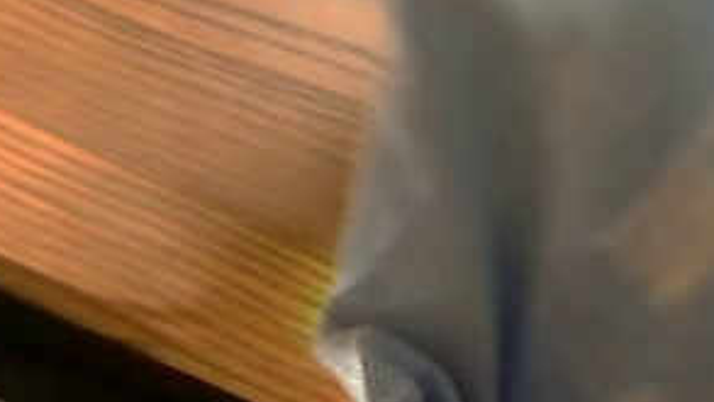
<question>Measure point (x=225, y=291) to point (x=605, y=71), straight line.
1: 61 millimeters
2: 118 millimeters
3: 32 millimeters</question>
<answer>2</answer>
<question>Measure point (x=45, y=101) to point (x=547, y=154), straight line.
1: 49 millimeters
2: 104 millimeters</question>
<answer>2</answer>
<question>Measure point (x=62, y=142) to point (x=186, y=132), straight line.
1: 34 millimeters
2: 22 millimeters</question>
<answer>1</answer>
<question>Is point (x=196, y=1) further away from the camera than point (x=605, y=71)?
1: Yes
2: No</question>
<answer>1</answer>
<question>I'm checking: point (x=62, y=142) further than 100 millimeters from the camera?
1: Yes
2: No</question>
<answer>1</answer>
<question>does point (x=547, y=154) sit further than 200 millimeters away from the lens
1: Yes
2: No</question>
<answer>2</answer>
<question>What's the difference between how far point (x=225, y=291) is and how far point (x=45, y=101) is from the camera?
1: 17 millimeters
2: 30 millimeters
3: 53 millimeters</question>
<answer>2</answer>
